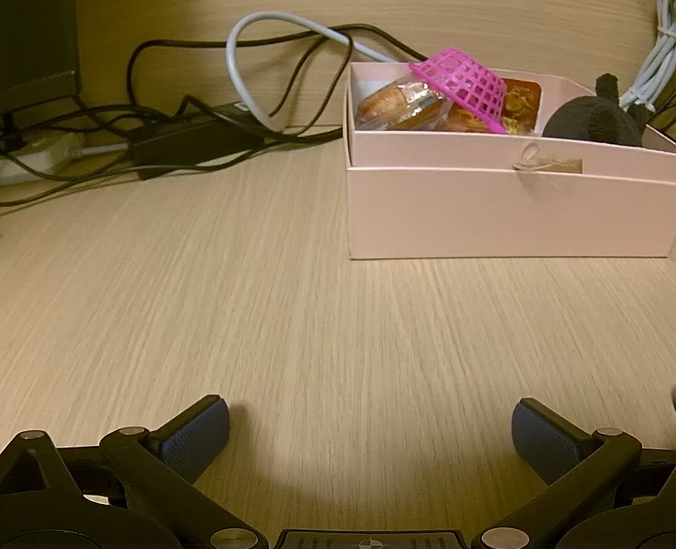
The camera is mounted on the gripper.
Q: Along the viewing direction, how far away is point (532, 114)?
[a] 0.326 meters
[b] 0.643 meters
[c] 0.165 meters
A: [a] 0.326 meters
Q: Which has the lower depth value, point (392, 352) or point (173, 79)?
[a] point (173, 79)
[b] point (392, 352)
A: [b] point (392, 352)
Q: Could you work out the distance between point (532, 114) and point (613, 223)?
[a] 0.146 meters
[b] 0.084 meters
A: [a] 0.146 meters
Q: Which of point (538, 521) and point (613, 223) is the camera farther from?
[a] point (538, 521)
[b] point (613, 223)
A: [b] point (613, 223)
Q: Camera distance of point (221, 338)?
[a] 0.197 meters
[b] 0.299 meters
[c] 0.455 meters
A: [a] 0.197 meters
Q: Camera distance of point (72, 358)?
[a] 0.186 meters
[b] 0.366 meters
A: [a] 0.186 meters
